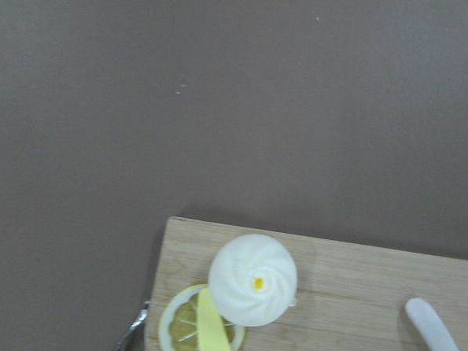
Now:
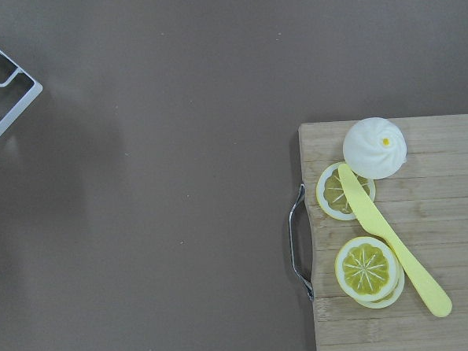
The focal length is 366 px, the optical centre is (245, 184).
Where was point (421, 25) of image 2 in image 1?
[369, 115]
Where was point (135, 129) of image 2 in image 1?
out of view
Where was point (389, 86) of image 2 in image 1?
[307, 187]
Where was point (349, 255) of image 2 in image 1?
out of view
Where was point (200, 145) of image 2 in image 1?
[29, 211]
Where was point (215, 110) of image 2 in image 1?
[64, 168]
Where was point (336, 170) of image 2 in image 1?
[196, 295]
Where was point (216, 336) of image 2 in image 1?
out of view
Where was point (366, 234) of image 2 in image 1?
out of view
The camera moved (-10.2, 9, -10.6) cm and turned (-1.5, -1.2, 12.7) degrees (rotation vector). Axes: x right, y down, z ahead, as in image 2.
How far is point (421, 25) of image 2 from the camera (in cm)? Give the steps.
Same point in image 1: (369, 115)
Lens distortion: small
Corrected for the turn = (369, 115) rotated by (1.5, 1.2, -12.7) degrees = (359, 78)
Parallax in x = 359 - 421 = -62 px
Pixels from centre = 359 - 245 = 114 px
Depth = (focal length · move right - pixels from centre · move ahead) / parallax = (366 · (-10.2) - 114 · (-10.6)) / (-62) = (-3733.2 - (-1208.4)) / (-62) = -2524.8 / (-62) = 40.7 cm
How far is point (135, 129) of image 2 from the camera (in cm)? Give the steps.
Same point in image 1: out of view, so can't triangulate
Depth ≈ 38.8 cm
